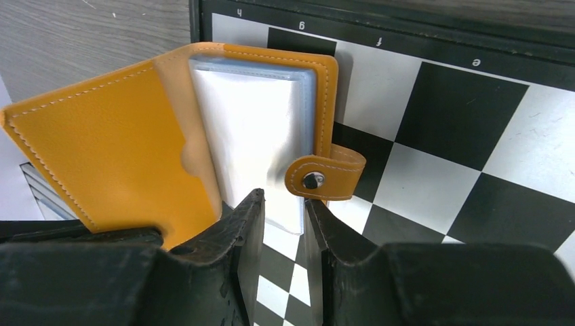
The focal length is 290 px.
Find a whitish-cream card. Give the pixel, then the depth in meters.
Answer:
(251, 136), 0.144 meters

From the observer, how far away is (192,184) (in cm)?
16.3

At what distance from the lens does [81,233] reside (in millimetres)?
142

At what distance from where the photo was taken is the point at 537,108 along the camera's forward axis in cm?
9.9

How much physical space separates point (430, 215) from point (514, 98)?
0.059 meters

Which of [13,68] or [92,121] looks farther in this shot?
[13,68]

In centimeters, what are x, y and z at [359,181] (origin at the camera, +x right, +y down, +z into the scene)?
(3.5, 0.9, 14.7)

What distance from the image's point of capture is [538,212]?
0.112 metres

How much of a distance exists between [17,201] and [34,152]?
591mm

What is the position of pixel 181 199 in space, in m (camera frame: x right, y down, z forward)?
(-0.060, 0.020, 0.162)

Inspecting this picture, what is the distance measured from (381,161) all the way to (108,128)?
0.122 meters

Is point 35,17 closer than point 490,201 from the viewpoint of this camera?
No

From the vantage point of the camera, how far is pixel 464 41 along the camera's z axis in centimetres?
10.2

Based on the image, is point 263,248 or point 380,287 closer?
point 380,287

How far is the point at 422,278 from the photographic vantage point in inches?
1.27

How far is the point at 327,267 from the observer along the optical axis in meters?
0.068

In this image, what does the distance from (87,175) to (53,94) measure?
3.6cm

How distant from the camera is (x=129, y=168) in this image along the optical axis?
139mm
